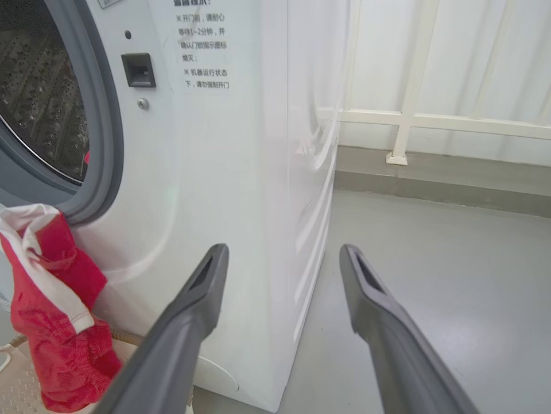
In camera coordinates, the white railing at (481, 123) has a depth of eighty-two centimetres.
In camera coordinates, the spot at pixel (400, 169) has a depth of ninety-two centimetres.
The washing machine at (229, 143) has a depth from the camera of seventeen centimetres.
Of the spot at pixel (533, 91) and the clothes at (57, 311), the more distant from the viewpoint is the spot at pixel (533, 91).
